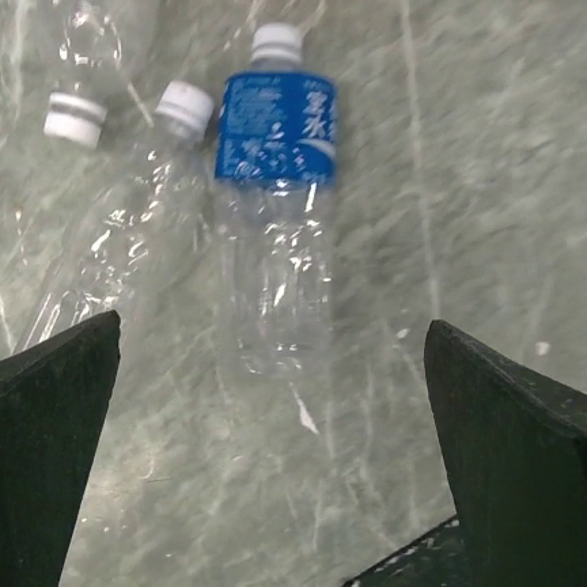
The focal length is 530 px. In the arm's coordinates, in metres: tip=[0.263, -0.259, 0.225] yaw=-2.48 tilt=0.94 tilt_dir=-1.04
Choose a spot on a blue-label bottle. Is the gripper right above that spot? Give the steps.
Blue-label bottle: pixel (275, 207)
Spot straight below the gripper: (232, 305)
Gap right in the picture ≈ 0.026 m
Gap up in the picture ≈ 0.066 m
Picture right, in the arm's axes = (cos(yaw), sin(yaw)) = (cos(-2.48), sin(-2.48)) = (-0.789, -0.614)
Picture up, in the arm's axes = (-sin(yaw), cos(yaw)) = (0.614, -0.789)
Move = gap right × picture right + gap up × picture up = 0.026 × (-0.789, -0.614) + 0.066 × (0.614, -0.789) = (0.020, -0.068) m
Target = tip + move = (0.263, -0.259) + (0.020, -0.068) = (0.283, -0.327) m
Distance to move = √(0.020² + (-0.068)²) = 0.071 m
Lined up (within 0.02 m)? 0.071 ≥ 0.02, so no
